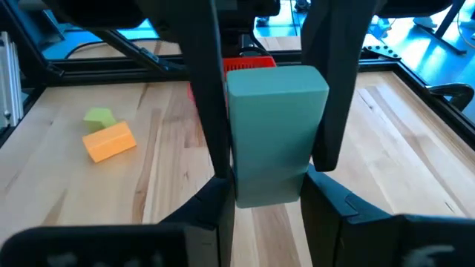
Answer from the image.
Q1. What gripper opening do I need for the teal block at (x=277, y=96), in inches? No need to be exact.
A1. 1 inch

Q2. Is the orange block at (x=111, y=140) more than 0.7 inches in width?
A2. yep

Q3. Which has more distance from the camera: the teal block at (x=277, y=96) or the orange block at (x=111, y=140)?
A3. the orange block

